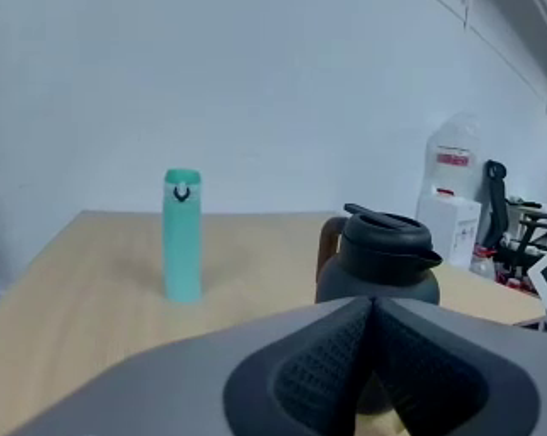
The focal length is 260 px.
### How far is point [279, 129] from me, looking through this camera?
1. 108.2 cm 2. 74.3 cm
1.

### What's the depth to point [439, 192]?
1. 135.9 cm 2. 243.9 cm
1.

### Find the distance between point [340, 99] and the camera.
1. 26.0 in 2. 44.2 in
2.

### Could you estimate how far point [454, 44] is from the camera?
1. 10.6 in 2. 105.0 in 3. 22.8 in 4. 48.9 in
4.

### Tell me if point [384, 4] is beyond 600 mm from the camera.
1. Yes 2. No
1.

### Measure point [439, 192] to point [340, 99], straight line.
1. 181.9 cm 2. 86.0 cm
2.

